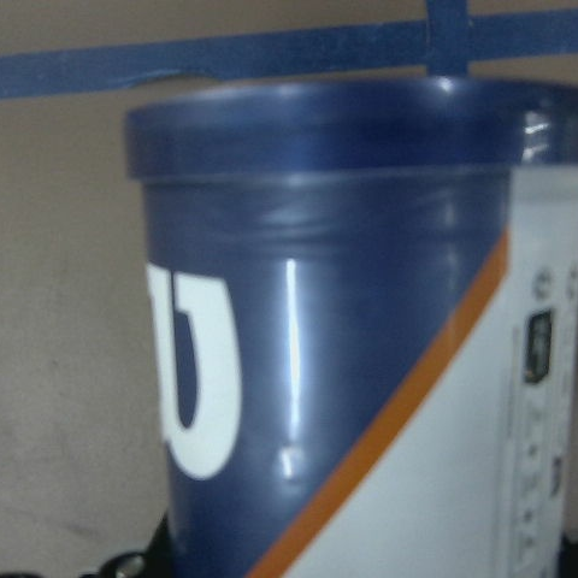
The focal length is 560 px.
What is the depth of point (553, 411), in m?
0.09
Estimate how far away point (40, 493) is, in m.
0.16
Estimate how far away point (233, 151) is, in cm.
7.2
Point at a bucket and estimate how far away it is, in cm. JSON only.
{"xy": [366, 241], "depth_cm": 7.2}
